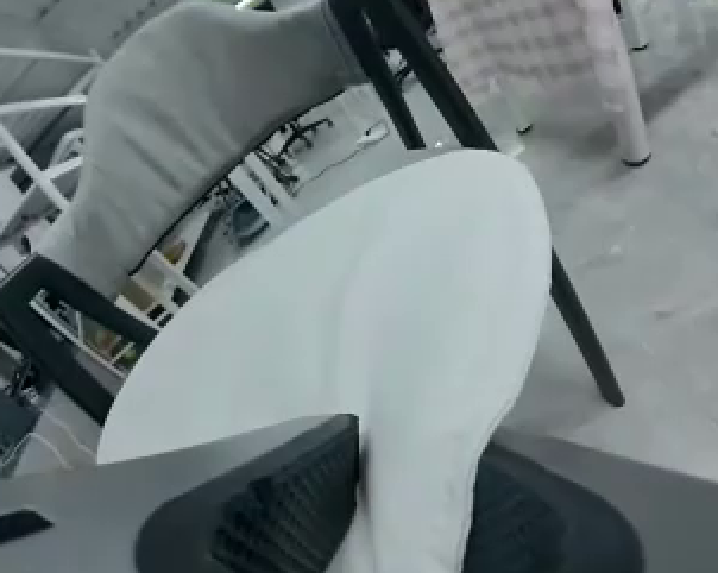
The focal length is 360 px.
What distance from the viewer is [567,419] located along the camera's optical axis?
508 millimetres

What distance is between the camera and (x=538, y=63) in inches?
28.69

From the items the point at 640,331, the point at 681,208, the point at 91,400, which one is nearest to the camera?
the point at 91,400

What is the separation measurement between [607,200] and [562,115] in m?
0.560

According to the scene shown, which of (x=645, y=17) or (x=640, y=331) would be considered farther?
(x=645, y=17)

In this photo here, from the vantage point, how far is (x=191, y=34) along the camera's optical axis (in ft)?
1.467

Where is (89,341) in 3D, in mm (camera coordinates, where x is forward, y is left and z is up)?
(1848, 1541, -345)

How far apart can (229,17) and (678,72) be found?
4.545ft

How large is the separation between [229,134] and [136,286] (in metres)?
1.639

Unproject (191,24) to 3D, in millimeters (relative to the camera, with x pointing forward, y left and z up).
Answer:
(441, 265, 386)

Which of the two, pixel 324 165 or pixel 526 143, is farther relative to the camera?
pixel 324 165

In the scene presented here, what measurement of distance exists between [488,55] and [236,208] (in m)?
2.009

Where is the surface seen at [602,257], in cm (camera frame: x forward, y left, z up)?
(64.7, -50.1, 4.9)

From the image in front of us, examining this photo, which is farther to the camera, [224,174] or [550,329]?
[550,329]

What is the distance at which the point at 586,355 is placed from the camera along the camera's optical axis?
416 millimetres

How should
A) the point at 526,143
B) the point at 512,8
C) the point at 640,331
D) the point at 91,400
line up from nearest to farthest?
the point at 91,400 < the point at 640,331 < the point at 512,8 < the point at 526,143

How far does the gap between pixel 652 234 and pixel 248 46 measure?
81.6cm

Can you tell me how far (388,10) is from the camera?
0.260m

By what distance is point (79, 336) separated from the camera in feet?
5.904

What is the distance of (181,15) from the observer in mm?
438

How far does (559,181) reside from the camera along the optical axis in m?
0.873

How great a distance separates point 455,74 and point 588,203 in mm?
628

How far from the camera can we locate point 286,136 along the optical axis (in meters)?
3.744
